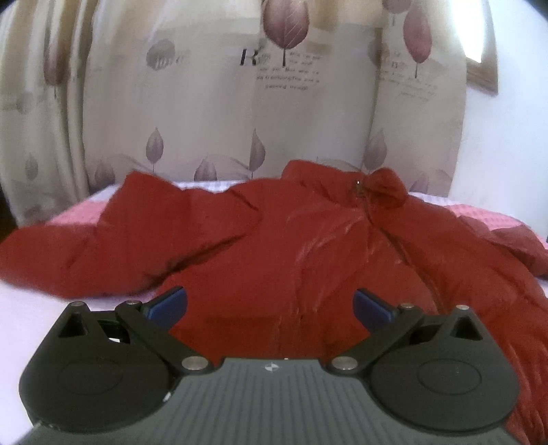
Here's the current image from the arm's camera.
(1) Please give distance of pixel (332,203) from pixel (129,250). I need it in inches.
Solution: About 11.2 in
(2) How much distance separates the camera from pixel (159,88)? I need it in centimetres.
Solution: About 47.5 cm
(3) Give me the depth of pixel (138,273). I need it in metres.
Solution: About 0.224 m
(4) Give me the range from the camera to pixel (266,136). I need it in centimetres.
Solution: About 51.8 cm
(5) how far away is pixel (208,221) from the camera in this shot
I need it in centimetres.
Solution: About 27.7 cm
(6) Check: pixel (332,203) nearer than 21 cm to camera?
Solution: No
